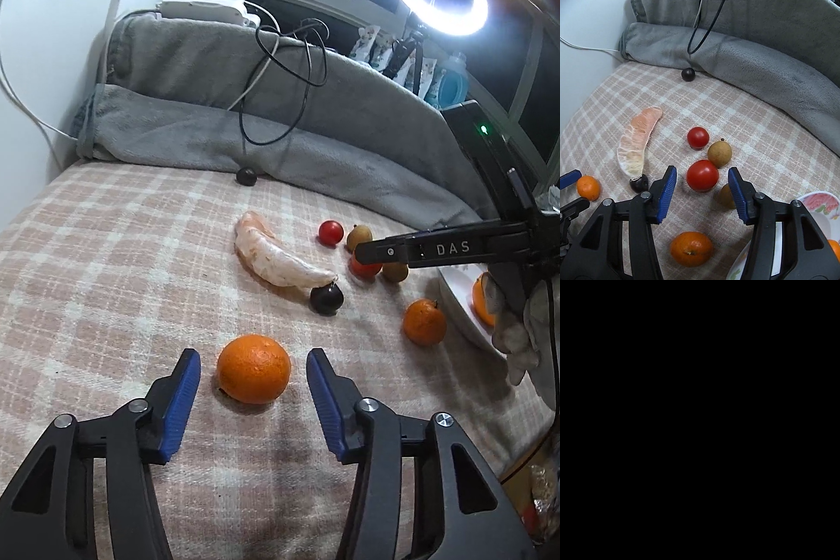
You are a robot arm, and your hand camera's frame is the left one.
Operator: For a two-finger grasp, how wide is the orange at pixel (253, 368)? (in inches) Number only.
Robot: 1.4
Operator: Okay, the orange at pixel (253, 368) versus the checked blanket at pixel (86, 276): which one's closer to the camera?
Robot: orange
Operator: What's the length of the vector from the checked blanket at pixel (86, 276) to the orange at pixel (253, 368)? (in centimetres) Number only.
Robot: 12.7
